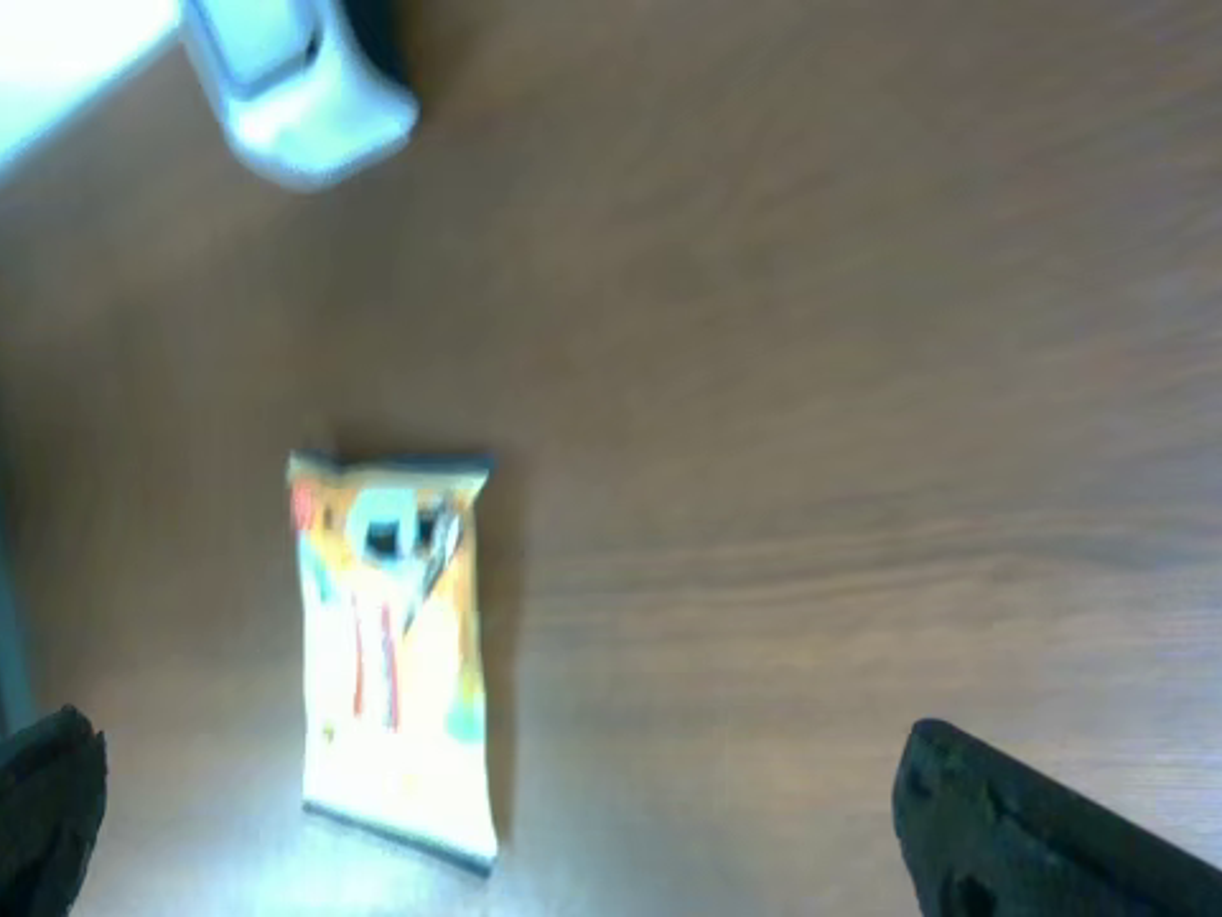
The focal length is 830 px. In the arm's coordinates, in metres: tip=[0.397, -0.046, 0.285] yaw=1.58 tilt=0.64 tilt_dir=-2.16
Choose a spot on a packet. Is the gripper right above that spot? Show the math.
Packet: pixel (383, 513)
Spot straight below the gripper: (869, 494)
Gap right in the image ≈ -0.235 m
Gap up in the image ≈ -0.024 m
Image right, in the arm's axes = (cos(yaw), sin(yaw)) = (cos(1.58), sin(1.58)) = (-0.009, 1.000)
Image up, in the arm's axes = (-sin(yaw), cos(yaw)) = (-1.000, -0.009)
Move = gap right * image right + gap up * image up = -0.235 * (-0.009, 1.000) + (-0.024) * (-1.000, -0.009) = (0.026, -0.235) m
New position = tip + move = (0.397, -0.046) + (0.026, -0.235) = (0.423, -0.281) m
Length of the move = sqrt(0.026^2 + (-0.235)^2) = 0.236 m
Lined up (within 0.02 m)? 0.236 >= 0.02, so no
